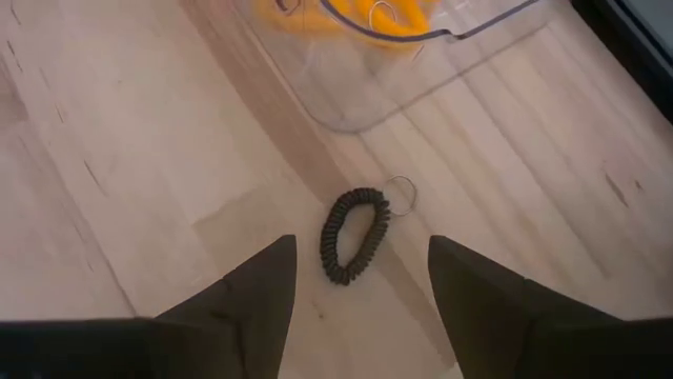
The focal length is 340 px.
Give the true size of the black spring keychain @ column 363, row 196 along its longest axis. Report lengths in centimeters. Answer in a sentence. The true length of the black spring keychain @ column 363, row 196, not its pixel size, is 7.5cm.
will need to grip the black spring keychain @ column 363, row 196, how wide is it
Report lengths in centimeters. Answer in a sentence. The estimated width of the black spring keychain @ column 363, row 196 is 3.7cm.
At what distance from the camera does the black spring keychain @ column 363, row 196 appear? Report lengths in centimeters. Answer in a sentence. The distance from the camera to the black spring keychain @ column 363, row 196 is 21.2cm.
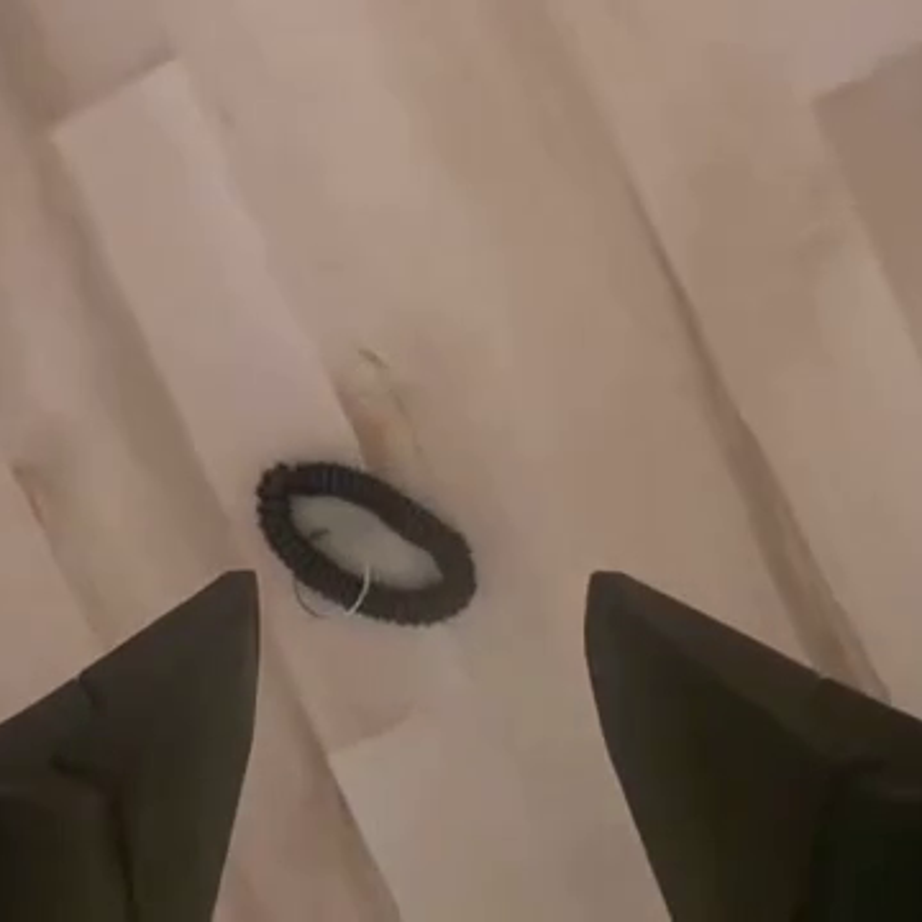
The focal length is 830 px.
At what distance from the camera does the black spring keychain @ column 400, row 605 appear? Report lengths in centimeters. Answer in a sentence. The distance from the camera to the black spring keychain @ column 400, row 605 is 24.1cm.
